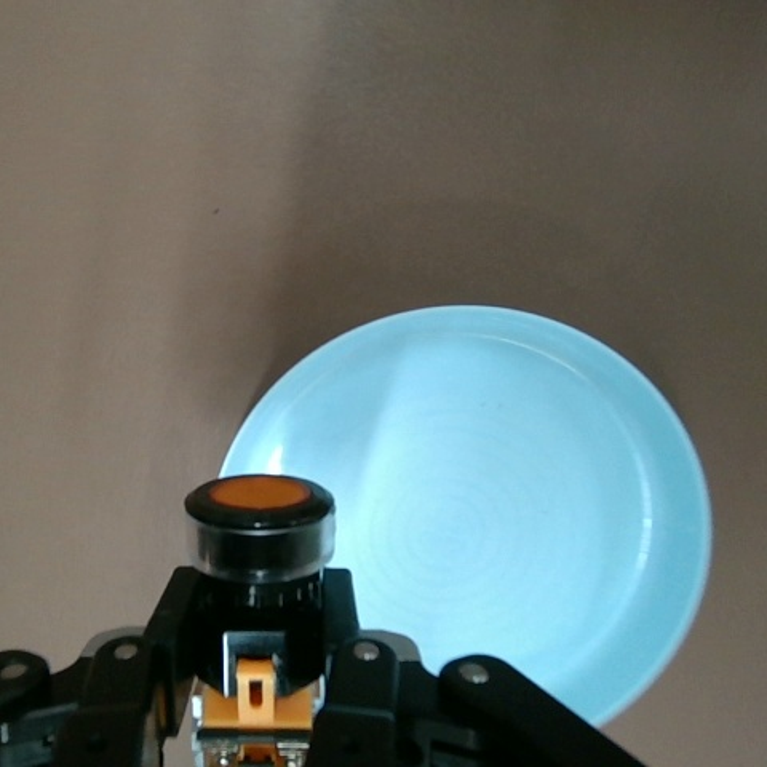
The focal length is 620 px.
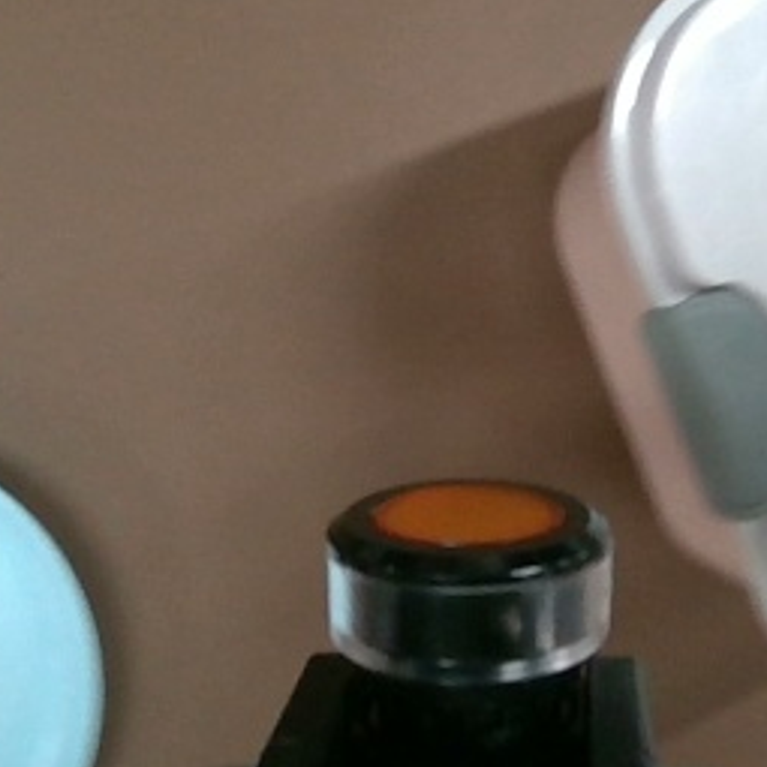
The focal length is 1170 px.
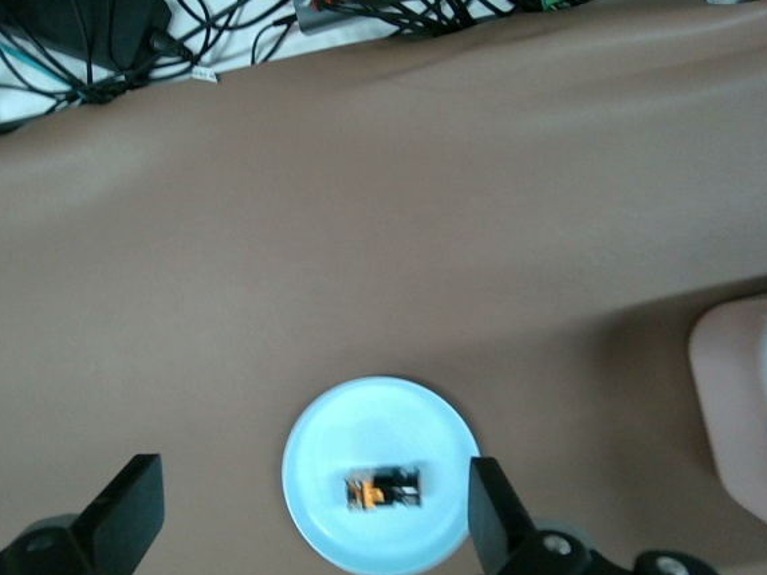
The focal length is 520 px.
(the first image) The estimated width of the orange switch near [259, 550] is 31 millimetres.
